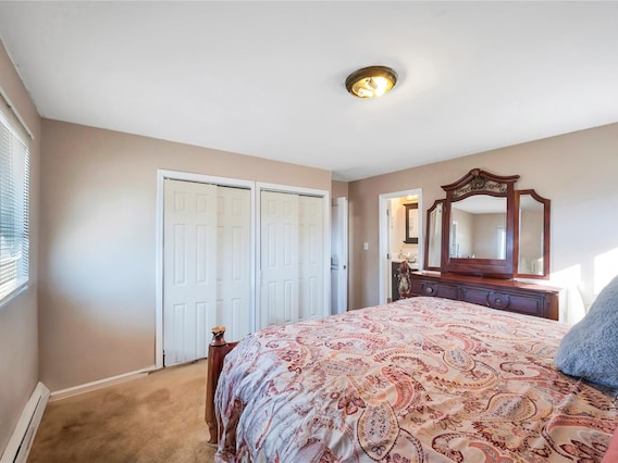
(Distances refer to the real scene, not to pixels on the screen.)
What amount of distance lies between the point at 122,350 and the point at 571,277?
4.15m

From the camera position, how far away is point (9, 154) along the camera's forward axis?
1.44 m

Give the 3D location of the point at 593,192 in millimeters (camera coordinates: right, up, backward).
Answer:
(2480, 339, -2567)

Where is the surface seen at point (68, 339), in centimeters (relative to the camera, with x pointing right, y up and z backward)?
(-202, -91, -219)

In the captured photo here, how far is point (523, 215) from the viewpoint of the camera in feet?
9.71

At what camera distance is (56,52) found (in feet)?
4.64

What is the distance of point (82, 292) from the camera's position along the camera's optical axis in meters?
2.25

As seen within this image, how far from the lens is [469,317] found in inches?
71.1

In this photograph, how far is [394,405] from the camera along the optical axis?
2.85 feet

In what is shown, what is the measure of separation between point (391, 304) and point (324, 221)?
1994mm

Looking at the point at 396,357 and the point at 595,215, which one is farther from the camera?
the point at 595,215

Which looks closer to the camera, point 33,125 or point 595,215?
point 33,125

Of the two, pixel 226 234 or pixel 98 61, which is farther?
pixel 226 234

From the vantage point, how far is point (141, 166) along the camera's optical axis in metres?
2.56

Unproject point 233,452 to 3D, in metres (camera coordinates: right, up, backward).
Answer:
(-0.34, -0.99, -1.22)

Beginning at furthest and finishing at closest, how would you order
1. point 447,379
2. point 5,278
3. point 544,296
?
point 544,296 > point 5,278 > point 447,379

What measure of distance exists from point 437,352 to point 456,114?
72.9 inches

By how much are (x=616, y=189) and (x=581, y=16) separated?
1.88 m

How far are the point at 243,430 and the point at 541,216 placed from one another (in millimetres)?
3235

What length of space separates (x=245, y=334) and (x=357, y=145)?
2487 mm

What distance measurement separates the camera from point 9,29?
124cm

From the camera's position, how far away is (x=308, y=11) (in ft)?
3.97

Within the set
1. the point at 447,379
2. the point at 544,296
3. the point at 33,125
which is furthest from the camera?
the point at 544,296
